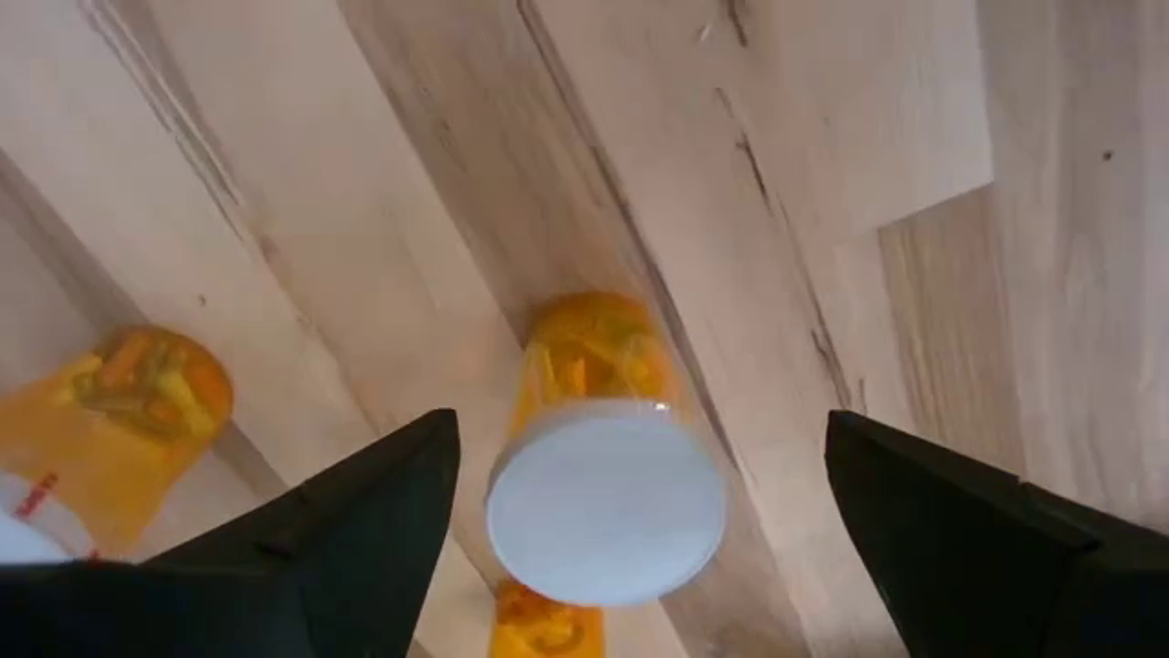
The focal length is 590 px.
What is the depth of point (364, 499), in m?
0.072
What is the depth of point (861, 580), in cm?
21.1
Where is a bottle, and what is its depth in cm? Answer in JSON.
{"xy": [112, 426], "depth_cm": 13.5}
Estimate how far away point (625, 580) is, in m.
0.117
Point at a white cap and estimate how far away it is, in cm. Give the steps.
Pixel: (607, 499)
Edges: (488, 503), (724, 503)
Apparent size = 724 − 488 = 236 px
Real size ≈ 4.3 cm
Distance = focal length × real size / apparent size = 590 × 4.3 / 236 = 10.8 cm
